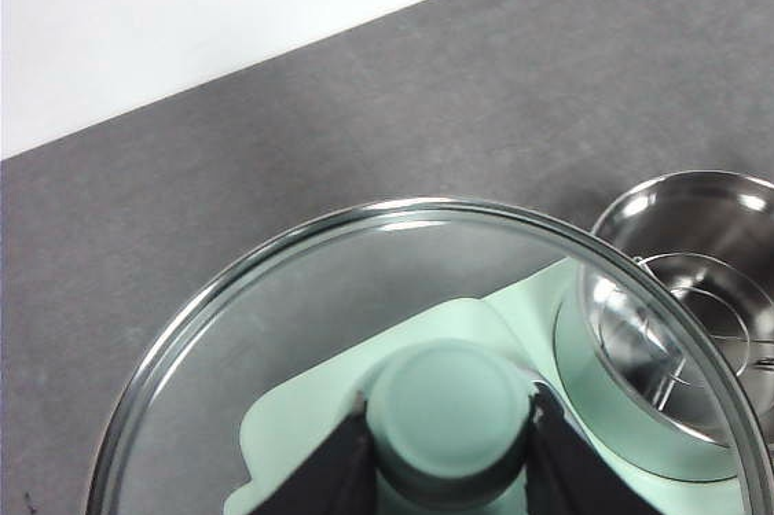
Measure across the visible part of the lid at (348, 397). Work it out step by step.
Physical size ≈ 15.3 cm
Edges: (121, 397), (744, 397)
Size in the image = 744 - 121 = 623 px
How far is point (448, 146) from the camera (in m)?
0.531
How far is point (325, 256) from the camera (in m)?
0.176
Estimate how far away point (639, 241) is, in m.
0.360
